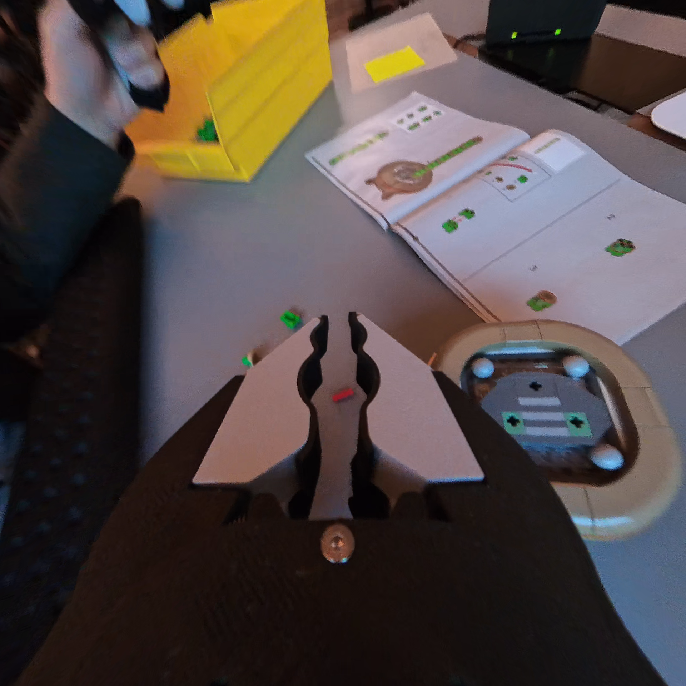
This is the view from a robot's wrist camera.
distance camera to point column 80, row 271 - 32.7 centimeters
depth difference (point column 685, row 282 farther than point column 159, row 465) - 12.3 centimeters
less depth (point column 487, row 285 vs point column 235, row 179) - point column 487, row 285
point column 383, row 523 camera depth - 5.4 centimeters
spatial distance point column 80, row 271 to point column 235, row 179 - 21.5 centimeters
